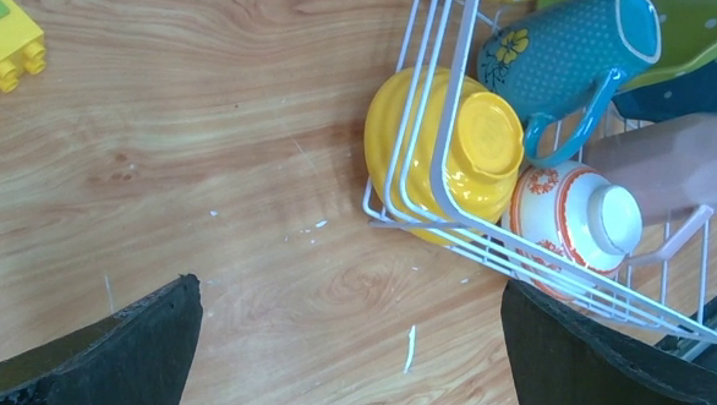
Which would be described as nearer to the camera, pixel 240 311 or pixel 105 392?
pixel 105 392

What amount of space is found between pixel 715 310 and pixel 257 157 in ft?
1.80

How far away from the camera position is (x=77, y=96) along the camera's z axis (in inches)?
11.12

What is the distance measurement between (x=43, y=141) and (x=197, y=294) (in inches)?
7.13

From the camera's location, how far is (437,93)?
1.081 feet

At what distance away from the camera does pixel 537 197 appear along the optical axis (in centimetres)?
37.8

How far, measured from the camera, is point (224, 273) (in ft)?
1.00

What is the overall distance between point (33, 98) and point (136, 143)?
0.175ft

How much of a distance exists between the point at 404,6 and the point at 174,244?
0.26 metres

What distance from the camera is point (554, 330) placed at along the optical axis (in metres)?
0.11

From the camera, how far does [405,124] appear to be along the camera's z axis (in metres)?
0.32

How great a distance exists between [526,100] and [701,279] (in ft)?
0.69

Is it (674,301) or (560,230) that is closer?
(560,230)

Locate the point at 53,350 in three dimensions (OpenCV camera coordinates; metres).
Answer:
(-0.053, 0.026, 0.090)

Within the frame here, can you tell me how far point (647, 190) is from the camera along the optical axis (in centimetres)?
39.7

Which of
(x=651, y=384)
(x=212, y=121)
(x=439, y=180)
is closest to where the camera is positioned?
(x=651, y=384)

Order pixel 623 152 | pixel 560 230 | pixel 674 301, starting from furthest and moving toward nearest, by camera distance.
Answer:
1. pixel 674 301
2. pixel 623 152
3. pixel 560 230

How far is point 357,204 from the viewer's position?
361 millimetres

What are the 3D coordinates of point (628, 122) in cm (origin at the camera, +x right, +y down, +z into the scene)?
(25.8, -7.6, 50.8)

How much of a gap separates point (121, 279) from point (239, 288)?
64 mm

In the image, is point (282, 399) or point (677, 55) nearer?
point (282, 399)

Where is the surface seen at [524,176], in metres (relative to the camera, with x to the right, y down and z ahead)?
(0.123, -0.019, 0.395)

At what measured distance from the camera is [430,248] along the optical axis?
0.39 metres
